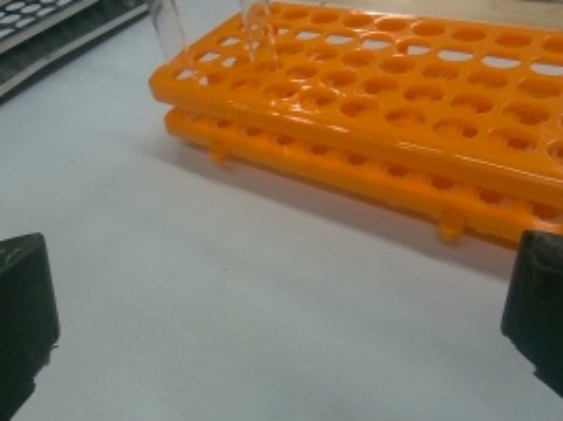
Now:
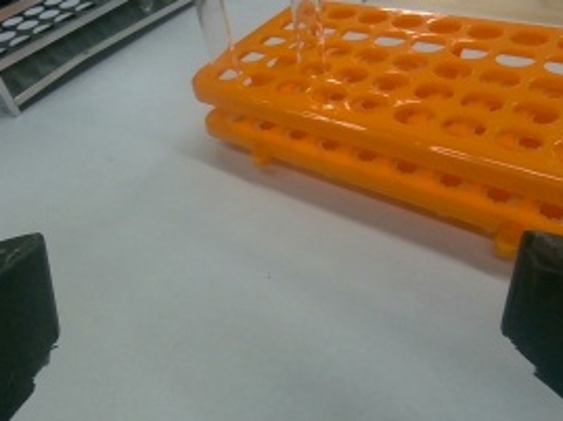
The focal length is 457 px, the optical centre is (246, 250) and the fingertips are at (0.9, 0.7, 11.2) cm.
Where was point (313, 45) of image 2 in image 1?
[266, 44]
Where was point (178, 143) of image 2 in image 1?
[139, 143]
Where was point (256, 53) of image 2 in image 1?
[213, 53]
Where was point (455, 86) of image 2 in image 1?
[399, 81]
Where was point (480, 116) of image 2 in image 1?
[421, 108]
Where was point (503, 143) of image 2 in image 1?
[444, 133]
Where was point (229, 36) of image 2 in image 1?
[183, 38]
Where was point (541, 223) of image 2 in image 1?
[480, 208]
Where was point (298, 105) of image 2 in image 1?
[253, 102]
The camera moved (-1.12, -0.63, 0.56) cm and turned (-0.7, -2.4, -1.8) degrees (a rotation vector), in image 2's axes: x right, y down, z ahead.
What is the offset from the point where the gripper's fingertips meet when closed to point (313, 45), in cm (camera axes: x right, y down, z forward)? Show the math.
In image 1: (266, 44)
Lens distortion: small
With the camera's turn undone = (266, 44) rotated by (0.7, 2.4, 1.8) degrees = (292, 38)
Parallax in x = 292 - 313 = -21 px
Pixels from centre = 292 - 246 = 46 px
Depth = (focal length * move right - pixels from centre * move ahead) / parallax = (457 * (-1.12) - 46 * 0.56) / (-21) = (-511.84 - 25.76) / (-21) = -537.6 / (-21) = 25.6 cm
Right of the camera = (x - centre x) * depth / focal length = (313 - 246) * 25.6 / 457 = 3.8 cm
Down from the camera = (y - centre y) * depth / focal length = (45 - 250) * 25.6 / 457 = -11.5 cm
Offset = (right, down, depth) - fingertips = (3.8, -11.5, 25.6) - (0.9, 0.7, 11.2) = (2.9, -12.2, 14.4) cm
Would the fingertips close on that exact spot? no
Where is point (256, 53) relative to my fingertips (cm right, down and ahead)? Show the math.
In image 1: (213, 53)
Lens distortion: small
With the camera's turn undone = (213, 53) rotated by (0.7, 2.4, 1.8) degrees = (238, 46)
Parallax in x = 238 - 256 = -18 px
Pixels from centre = 238 - 246 = -8 px
Depth = (focal length * move right - pixels from centre * move ahead) / parallax = (457 * (-1.12) - (-8) * 0.56) / (-18) = (-511.84 - (-4.48)) / (-18) = -507.36 / (-18) = 28.2 cm
Right of the camera = (x - centre x) * depth / focal length = (256 - 246) * 28.2 / 457 = 0.6 cm
Down from the camera = (y - centre y) * depth / focal length = (53 - 250) * 28.2 / 457 = -12.2 cm
Offset = (right, down, depth) - fingertips = (0.6, -12.2, 28.2) - (0.9, 0.7, 11.2) = (-0.3, -12.9, 17.0) cm
Would the fingertips close on that exact spot? no
